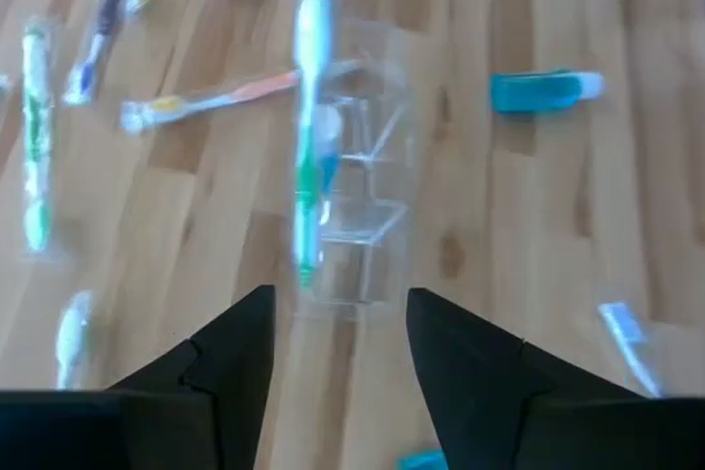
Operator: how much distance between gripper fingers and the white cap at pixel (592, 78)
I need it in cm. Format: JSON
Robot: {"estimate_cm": 37.0}
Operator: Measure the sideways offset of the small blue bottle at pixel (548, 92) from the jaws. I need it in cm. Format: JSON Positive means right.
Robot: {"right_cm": 19.3}
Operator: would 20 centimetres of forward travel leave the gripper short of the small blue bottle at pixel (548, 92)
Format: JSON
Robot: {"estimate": true}
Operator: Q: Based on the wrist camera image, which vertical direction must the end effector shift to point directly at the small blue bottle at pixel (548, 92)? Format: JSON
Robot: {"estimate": "up"}
